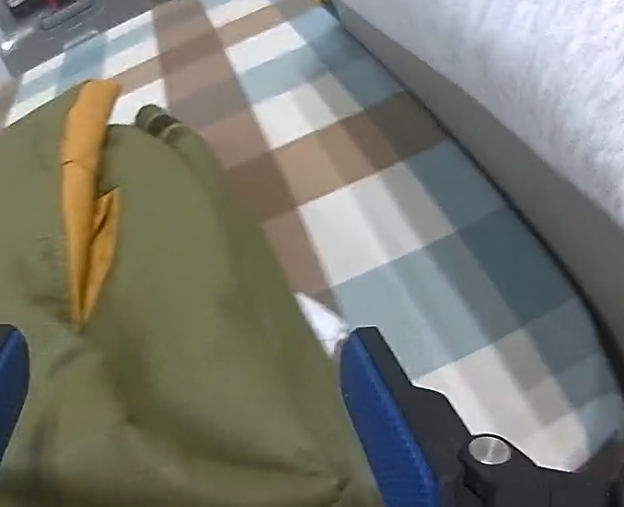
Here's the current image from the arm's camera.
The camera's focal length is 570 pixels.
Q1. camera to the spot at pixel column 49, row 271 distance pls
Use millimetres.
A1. 196 millimetres

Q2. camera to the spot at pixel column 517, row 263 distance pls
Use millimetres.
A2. 219 millimetres

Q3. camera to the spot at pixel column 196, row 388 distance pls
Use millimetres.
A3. 149 millimetres

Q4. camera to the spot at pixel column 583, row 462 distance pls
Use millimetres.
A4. 161 millimetres

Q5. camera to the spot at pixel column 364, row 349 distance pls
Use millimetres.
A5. 110 millimetres

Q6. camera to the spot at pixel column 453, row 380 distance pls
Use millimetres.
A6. 193 millimetres

